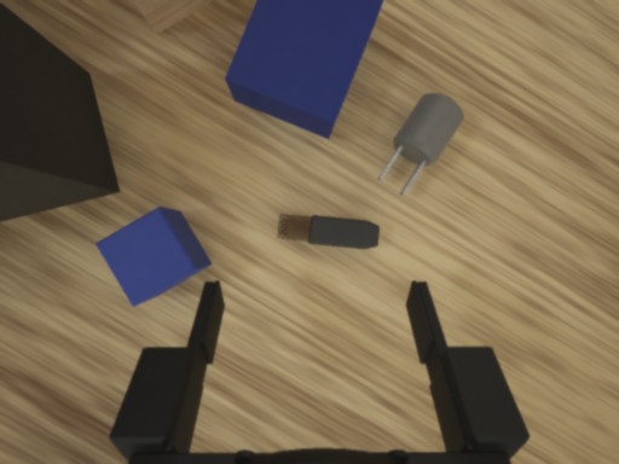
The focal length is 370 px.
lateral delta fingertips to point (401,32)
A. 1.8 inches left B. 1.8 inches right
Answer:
B.
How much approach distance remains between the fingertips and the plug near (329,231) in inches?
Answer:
1.5 inches
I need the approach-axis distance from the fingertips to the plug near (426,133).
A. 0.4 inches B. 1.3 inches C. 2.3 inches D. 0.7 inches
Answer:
C.
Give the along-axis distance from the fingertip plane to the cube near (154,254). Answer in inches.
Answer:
0.6 inches
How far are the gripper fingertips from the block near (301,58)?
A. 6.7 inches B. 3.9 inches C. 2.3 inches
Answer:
B.
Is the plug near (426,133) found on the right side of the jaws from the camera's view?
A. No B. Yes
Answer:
B.
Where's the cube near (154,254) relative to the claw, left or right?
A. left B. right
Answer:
A.
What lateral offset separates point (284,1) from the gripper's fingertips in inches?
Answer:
0.5 inches left
